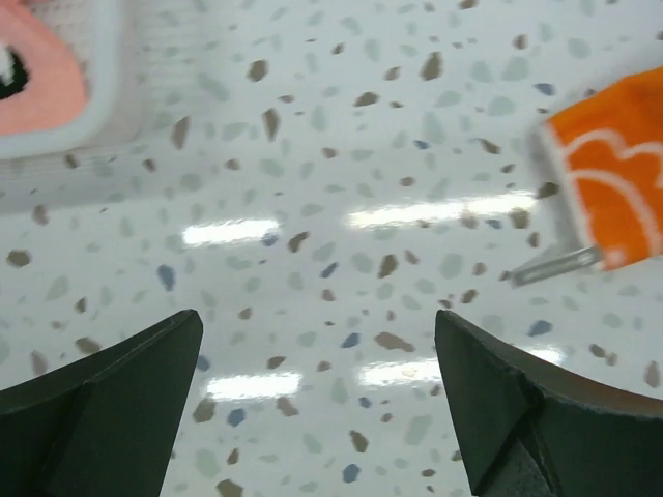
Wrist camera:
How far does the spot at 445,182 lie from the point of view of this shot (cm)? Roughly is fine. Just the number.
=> 32
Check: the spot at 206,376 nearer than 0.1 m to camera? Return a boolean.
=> false
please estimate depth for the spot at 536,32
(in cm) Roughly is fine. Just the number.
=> 32
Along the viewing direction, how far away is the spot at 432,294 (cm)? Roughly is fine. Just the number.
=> 32
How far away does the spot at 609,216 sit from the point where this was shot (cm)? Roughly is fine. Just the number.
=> 29
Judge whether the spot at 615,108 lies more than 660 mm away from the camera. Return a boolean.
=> false
